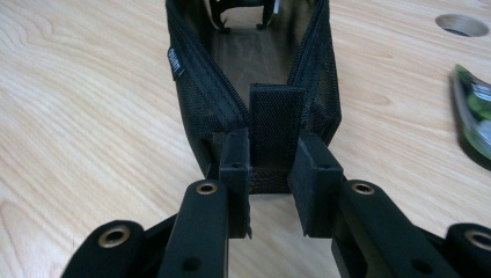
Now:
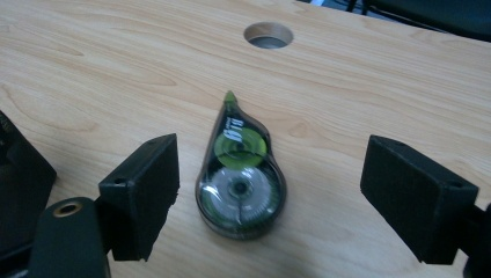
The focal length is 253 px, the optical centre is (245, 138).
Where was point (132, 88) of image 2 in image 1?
[356, 56]
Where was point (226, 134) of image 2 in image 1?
[478, 96]
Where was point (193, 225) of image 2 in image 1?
[463, 161]
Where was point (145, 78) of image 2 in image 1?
[363, 49]
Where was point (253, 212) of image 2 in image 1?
out of view
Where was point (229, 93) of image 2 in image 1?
[459, 66]
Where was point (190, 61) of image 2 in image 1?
[396, 41]
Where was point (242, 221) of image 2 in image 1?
out of view
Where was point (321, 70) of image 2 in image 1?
out of view
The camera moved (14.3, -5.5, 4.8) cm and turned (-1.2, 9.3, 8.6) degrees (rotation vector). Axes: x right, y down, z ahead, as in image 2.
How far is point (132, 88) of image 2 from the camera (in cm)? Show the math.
Same point in image 1: (356, 56)
Lens distortion: small
With the camera's turn undone = (356, 56) rotated by (1.2, -9.3, -8.6) degrees = (298, 42)
Disparity in x = 298 − 132 = 166 px
Pixels from centre = 298 − 245 = 53 px
Depth = (focal length × move right − pixels from centre × move ahead) ÷ disparity = (253 × 14.3 − 53 × 4.8) ÷ 166 = (3617.9 − 254.4) ÷ 166 = 3363.5 ÷ 166 = 20.3 cm
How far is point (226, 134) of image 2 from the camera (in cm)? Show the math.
Same point in image 1: (478, 96)
Lens distortion: small
With the camera's turn undone = (478, 96) rotated by (1.2, -9.3, -8.6) degrees = (405, 68)
Disparity in x = 405 − 226 = 179 px
Pixels from centre = 405 − 245 = 160 px
Depth = (focal length × move right − pixels from centre × move ahead) ÷ disparity = (253 × 14.3 − 160 × 4.8) ÷ 179 = (3617.9 − 768) ÷ 179 = 2849.9 ÷ 179 = 15.9 cm
